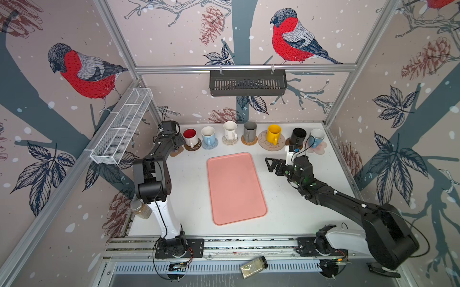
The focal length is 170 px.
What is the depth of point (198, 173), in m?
0.983
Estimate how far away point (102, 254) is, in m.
0.735
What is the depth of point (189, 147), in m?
1.072
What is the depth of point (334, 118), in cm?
120.0
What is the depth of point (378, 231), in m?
0.419
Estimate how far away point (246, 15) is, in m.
0.796
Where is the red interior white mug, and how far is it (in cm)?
(191, 139), 104.3 cm
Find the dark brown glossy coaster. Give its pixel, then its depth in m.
(197, 147), 1.094 m
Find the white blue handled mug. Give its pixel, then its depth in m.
(316, 137), 1.015 m
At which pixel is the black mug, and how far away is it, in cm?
(298, 135), 103.0 cm
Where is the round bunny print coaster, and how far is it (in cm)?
(262, 135), 115.2 cm
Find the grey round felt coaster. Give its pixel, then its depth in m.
(210, 147), 1.098 m
